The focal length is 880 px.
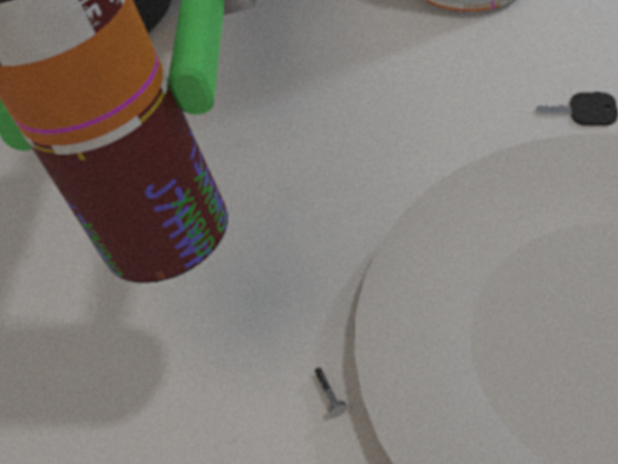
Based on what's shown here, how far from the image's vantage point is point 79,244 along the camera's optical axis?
0.499m

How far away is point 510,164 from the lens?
1.582ft

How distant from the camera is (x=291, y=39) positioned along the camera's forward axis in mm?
598

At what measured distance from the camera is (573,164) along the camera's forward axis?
1.573ft

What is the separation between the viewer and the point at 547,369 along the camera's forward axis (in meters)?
0.411

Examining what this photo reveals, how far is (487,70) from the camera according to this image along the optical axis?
55.7 cm

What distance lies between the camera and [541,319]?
42.9 cm

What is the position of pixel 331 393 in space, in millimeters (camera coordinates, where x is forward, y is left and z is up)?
(413, -11, -76)

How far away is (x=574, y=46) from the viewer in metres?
0.563

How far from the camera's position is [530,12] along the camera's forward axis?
59.0 cm
